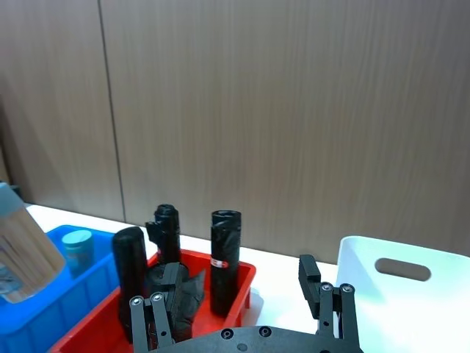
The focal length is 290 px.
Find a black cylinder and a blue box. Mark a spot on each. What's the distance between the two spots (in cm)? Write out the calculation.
Black cylinder: at (225, 229), depth ≈ 41.8 cm
Blue box: at (33, 323), depth ≈ 35.9 cm
Difference in the image plane ≈ 26.3 cm
Depth difference = 41.8 - 35.9 = 5.9 cm
Total distance = √(difference in the image plane² + depth difference²) = √(26.3² + 5.9²) = 27.0 cm
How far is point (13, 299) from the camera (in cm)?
21.1
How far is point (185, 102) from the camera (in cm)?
60.0
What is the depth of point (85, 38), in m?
0.629
